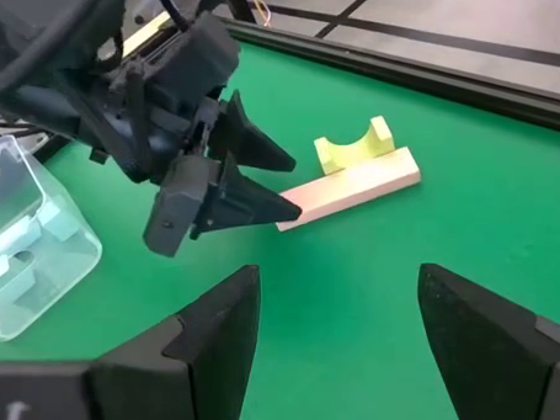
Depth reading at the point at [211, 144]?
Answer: about 34.0 centimeters
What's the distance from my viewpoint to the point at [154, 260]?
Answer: about 36.7 centimeters
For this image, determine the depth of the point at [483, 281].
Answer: about 24.6 centimeters
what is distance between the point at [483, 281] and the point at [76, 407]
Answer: about 25.8 centimeters
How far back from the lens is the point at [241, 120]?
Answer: about 32.7 centimeters
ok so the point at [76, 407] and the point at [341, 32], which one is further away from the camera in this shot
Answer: the point at [341, 32]
